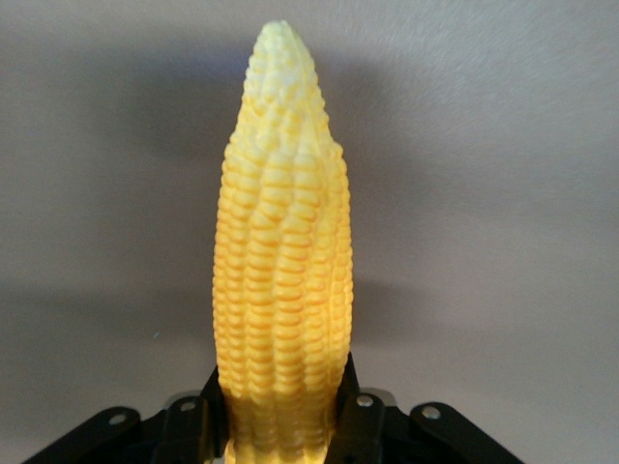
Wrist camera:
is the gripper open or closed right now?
closed around the corn

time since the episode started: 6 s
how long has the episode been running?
6 seconds

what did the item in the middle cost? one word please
unknown

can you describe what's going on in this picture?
a yellow ear of corn with a paler tip stands upright in the middle of the view, between two black gripper fingers at the bottom. behind it is a plain grey surface with some soft shadows.

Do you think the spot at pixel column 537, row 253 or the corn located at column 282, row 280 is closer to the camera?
The corn located at column 282, row 280.

